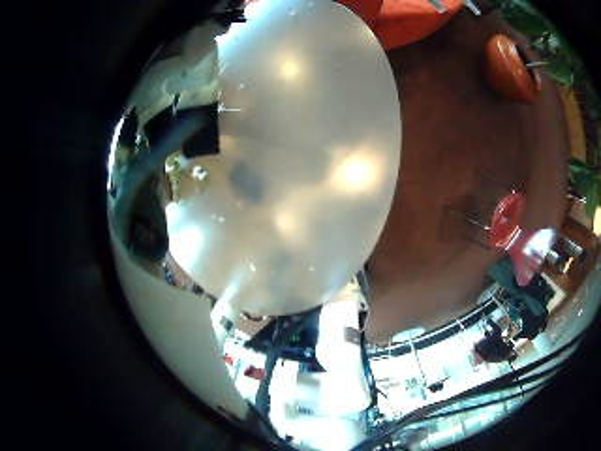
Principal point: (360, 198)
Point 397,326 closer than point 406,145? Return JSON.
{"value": false}
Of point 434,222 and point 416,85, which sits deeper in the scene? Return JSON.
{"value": "point 434,222"}
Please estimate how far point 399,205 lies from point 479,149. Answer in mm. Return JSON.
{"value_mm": 877}
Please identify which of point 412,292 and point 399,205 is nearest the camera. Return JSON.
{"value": "point 399,205"}
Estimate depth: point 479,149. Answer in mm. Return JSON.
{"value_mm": 935}
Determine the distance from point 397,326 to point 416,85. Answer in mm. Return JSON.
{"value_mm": 2882}
